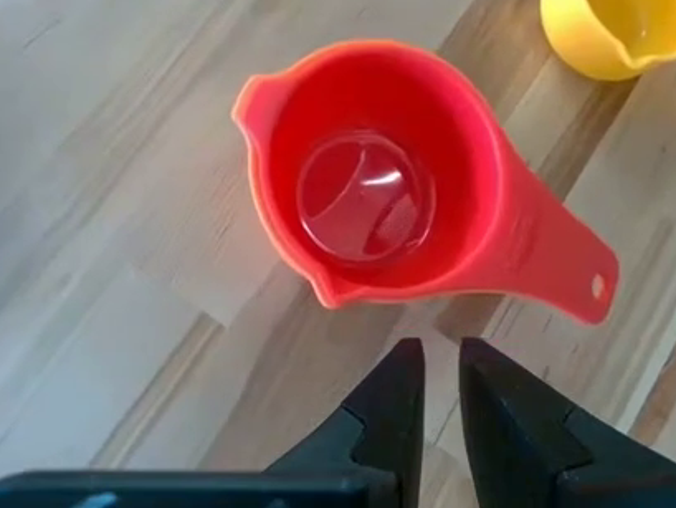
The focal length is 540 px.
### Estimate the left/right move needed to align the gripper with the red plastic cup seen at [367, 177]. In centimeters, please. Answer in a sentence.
To be in line with the red plastic cup seen at [367, 177], the fingertips should slide 2.2 centimeters left.

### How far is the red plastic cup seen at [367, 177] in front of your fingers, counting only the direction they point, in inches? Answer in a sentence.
Along the tool axis, the red plastic cup seen at [367, 177] sits beyond the tool tip by 4.7 inches.

